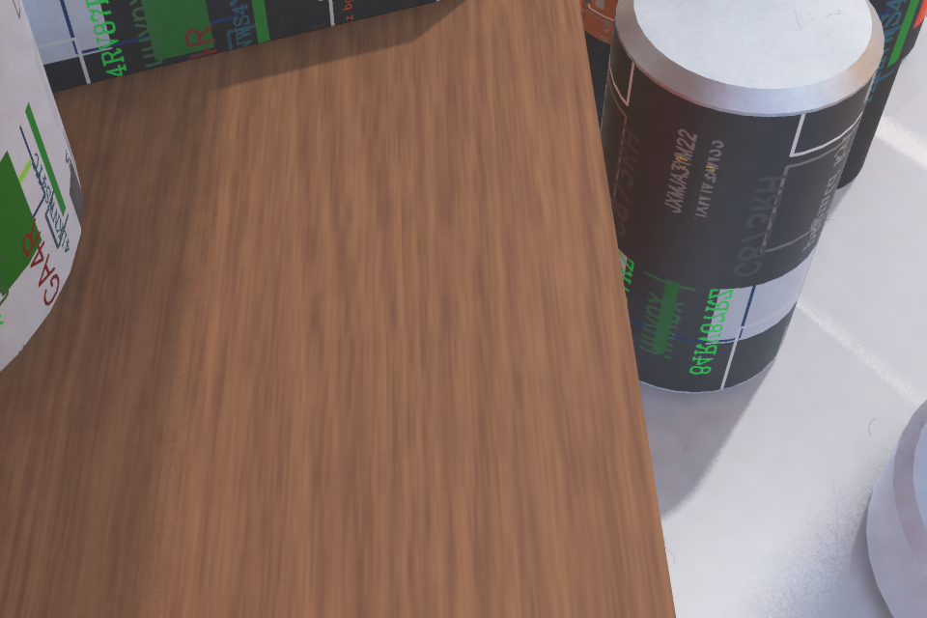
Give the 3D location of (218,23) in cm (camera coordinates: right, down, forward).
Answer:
(-4.1, -4.8, 20.9)

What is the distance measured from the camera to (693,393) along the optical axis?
0.377 metres

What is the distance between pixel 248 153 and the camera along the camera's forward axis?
19.9 centimetres

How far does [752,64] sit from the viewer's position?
0.960 feet

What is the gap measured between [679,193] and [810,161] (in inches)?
1.29

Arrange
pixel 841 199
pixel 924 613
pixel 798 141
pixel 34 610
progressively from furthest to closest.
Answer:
pixel 841 199, pixel 924 613, pixel 798 141, pixel 34 610

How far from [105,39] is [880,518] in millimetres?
239

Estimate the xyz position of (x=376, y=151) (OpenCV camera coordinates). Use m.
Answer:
(-0.014, -0.025, 0.200)

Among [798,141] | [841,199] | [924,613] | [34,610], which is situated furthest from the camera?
[841,199]

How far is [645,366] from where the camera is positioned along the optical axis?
0.372 metres

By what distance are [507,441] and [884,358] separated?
0.848ft

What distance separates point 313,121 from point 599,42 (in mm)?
240

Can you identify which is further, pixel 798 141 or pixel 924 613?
pixel 924 613

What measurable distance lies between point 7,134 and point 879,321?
314 mm

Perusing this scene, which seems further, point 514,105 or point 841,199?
point 841,199

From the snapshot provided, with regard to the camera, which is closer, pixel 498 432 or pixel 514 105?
pixel 498 432

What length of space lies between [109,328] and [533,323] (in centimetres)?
6.0

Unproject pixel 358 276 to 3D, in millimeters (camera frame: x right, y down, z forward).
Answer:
(-15, -5, 183)

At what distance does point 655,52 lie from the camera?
29.6cm

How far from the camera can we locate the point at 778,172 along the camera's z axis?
30.4cm

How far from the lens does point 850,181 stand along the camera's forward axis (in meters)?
0.438

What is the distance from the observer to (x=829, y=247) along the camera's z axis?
420 millimetres

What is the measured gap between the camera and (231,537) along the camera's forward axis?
0.156 m
